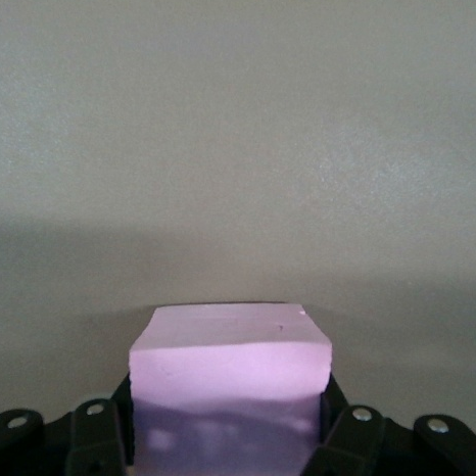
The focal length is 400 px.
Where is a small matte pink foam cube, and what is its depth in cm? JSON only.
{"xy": [229, 378], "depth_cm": 12.2}
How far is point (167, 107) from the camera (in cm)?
17.5
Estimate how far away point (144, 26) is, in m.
0.17
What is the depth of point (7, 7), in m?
0.17
